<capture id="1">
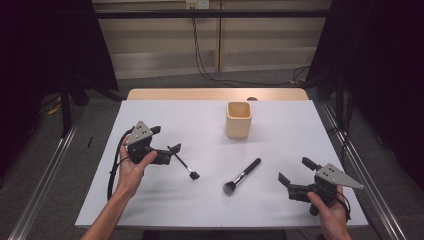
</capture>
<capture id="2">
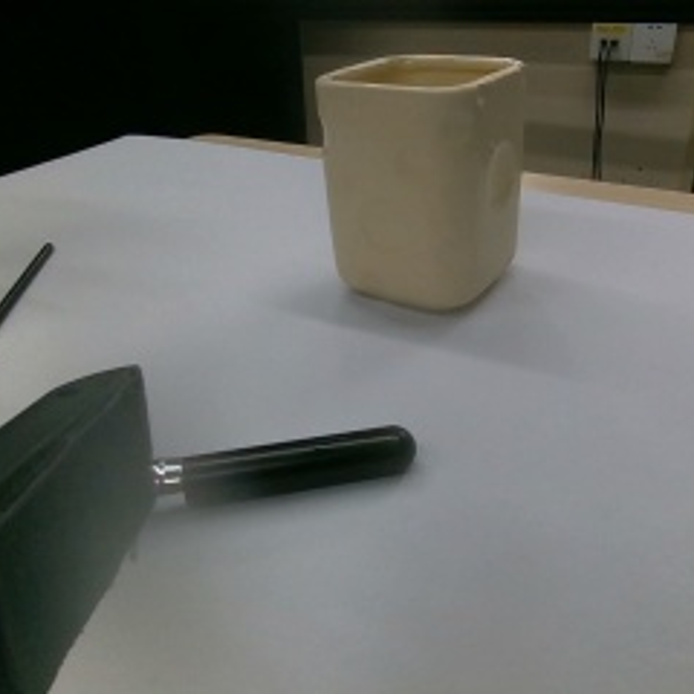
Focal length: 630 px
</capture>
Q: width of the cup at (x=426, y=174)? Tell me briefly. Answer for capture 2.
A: From the image, the width of the cup at (x=426, y=174) is estimated at 3.8 inches.
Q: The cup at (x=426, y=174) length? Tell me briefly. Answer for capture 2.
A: In real life, the cup at (x=426, y=174) is about 5.3 inches long.
